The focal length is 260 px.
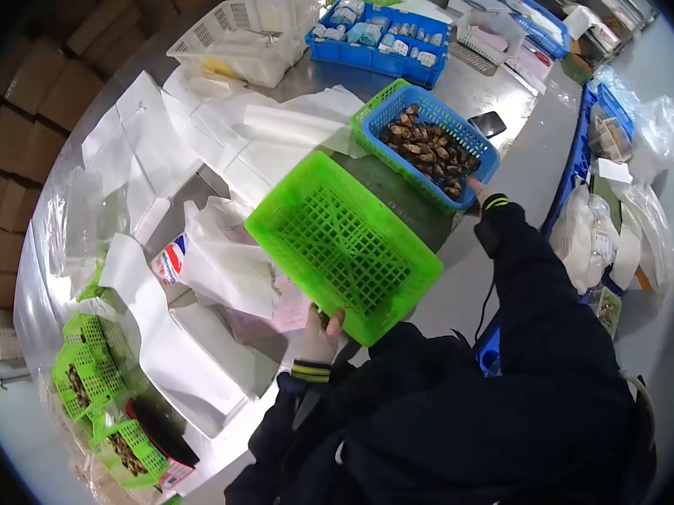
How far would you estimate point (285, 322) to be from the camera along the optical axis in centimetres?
59.8

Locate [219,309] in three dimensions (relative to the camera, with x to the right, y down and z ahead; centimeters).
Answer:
(-29.2, 14.1, 58.7)

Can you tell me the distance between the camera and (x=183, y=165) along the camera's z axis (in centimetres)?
63.9

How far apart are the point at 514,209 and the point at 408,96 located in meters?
0.390

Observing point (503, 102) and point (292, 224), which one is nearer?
point (292, 224)

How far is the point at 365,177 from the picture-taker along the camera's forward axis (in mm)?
639

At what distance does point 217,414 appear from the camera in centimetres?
50.8

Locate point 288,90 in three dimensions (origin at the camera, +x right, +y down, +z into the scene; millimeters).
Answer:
(-154, -499, 679)

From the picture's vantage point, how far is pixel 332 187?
23.11 inches

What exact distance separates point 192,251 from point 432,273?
546 mm

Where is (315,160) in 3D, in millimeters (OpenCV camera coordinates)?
(-44, -187, 502)

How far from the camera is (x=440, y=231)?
24.57 inches

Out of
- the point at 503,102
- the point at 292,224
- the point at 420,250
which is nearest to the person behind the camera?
the point at 420,250

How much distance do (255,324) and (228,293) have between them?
9.8cm

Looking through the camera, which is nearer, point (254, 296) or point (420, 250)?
point (420, 250)

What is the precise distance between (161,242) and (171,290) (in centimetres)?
19.4

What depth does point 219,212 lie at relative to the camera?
2.054 feet

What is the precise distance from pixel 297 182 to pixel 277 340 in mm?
371

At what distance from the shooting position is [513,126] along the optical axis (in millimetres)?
647

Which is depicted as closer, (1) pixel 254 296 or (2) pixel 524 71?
(1) pixel 254 296

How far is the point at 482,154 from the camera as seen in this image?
56.1 cm

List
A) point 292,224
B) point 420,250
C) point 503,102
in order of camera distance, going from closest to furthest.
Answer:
point 420,250, point 292,224, point 503,102

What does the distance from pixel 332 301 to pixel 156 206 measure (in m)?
0.593
